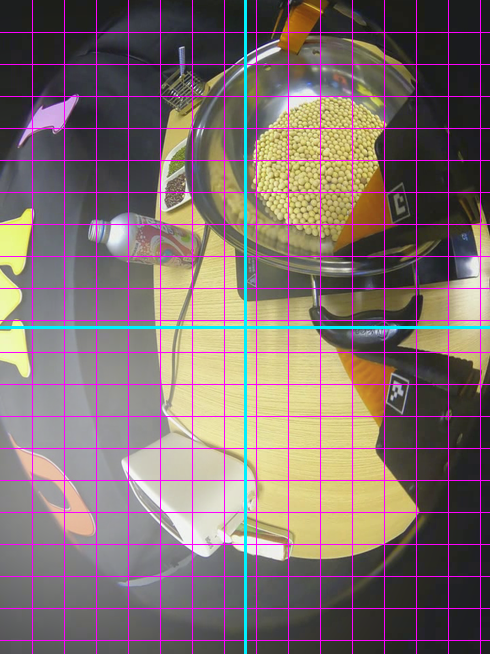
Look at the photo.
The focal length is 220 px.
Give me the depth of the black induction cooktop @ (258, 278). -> 22.6 centimeters from the camera.
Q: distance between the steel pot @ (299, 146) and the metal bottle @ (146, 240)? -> Best guess: 22.5 centimeters.
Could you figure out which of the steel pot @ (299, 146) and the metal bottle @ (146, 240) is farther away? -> The metal bottle, by depth.
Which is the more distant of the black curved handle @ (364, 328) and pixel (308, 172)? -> Pixel (308, 172) is the more distant one.
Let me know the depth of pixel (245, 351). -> Estimated at 28.2 centimeters.
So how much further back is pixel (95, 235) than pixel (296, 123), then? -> 3.1 centimeters more distance.
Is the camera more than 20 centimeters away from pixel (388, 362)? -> Nope.
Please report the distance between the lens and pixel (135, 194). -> Roughly 40.1 centimeters from the viewpoint.
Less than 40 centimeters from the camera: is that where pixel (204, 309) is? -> Yep.
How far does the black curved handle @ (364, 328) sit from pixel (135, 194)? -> I'd say 58.5 centimeters.
